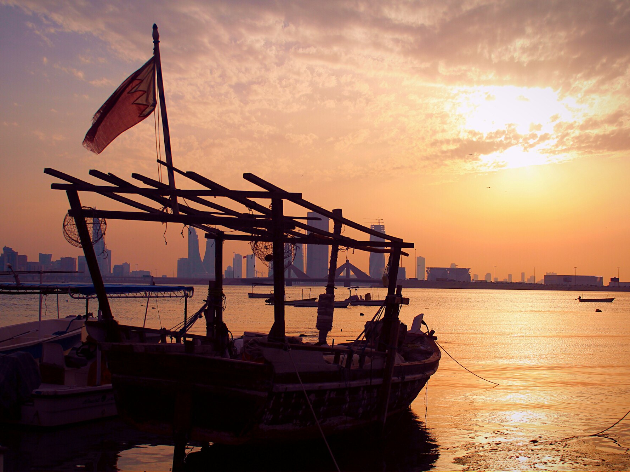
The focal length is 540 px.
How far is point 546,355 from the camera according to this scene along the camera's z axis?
97.3 feet

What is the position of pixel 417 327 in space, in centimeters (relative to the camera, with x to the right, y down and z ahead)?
(335, 298, 1753)

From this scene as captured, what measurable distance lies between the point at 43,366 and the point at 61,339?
6.67 feet

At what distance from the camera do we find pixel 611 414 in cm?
1472

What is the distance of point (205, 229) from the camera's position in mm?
12389

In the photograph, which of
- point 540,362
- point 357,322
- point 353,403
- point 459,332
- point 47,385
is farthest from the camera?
point 357,322

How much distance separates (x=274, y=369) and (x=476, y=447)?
5487 mm

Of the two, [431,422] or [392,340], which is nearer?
[392,340]

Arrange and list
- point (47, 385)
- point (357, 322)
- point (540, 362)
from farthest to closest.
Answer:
1. point (357, 322)
2. point (540, 362)
3. point (47, 385)

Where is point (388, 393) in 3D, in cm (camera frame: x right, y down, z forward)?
(151, 323, 1106)

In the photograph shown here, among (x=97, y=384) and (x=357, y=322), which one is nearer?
(x=97, y=384)

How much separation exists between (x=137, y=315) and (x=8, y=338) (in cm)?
4373

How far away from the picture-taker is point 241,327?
1734 inches

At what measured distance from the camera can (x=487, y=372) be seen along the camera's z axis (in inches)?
895

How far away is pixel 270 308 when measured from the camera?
250 feet

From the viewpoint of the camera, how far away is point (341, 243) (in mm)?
12246

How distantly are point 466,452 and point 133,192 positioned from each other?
27.6 feet

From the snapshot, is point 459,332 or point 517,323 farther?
point 517,323

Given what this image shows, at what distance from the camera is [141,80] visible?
31.5 ft

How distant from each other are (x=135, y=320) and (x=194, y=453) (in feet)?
145

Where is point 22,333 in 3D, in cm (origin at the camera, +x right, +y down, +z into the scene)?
(-878, 294, 1648)

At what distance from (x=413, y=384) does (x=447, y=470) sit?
8.79ft

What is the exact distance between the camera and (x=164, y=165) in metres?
9.70
